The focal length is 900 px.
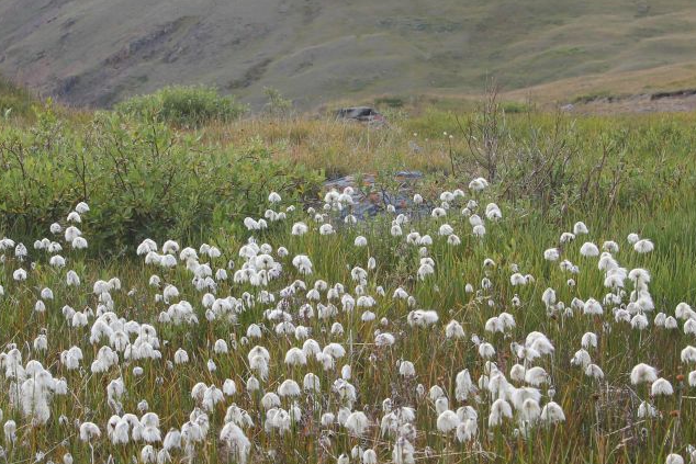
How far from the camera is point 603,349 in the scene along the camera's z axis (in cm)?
391

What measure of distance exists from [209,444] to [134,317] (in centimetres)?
204

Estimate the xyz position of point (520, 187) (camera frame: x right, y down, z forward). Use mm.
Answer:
(1468, -381, 7631)

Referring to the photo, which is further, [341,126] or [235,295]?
[341,126]

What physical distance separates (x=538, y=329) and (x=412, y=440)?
1.51 meters

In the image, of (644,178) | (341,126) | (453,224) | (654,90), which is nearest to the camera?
(453,224)

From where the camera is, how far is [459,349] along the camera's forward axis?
159 inches

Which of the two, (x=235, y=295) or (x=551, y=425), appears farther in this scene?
(x=235, y=295)

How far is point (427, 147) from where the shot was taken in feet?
40.7

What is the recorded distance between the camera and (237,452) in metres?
2.93

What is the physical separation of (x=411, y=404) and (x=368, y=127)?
11491mm

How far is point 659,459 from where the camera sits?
284cm

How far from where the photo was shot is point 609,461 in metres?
2.93

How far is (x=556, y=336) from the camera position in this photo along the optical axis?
4.15m

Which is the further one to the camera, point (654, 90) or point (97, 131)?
point (654, 90)

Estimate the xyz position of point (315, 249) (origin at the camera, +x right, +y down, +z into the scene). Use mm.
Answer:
(-215, 118, 6012)

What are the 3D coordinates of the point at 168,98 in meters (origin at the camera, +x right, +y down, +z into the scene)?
(-3.74, -2.79, 18.77)

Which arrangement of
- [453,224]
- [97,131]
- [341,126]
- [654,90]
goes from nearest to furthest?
[453,224]
[97,131]
[341,126]
[654,90]

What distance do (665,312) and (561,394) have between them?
143 cm

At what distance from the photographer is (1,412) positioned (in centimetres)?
334

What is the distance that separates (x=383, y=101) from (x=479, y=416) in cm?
4405

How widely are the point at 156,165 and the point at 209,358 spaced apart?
3657 mm

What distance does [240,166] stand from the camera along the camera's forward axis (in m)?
8.01
